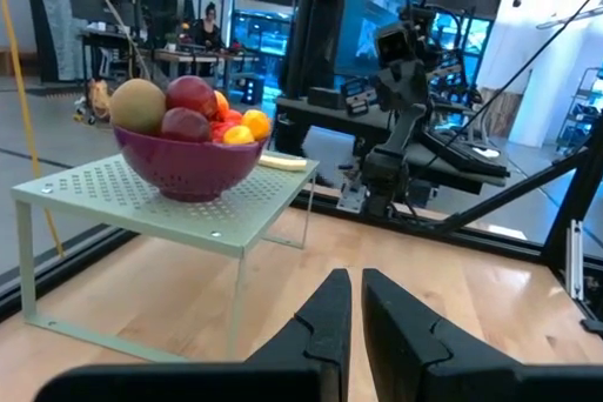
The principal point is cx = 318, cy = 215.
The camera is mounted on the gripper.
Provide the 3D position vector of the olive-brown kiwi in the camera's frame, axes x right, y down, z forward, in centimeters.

(-15.9, -9.7, 33.2)

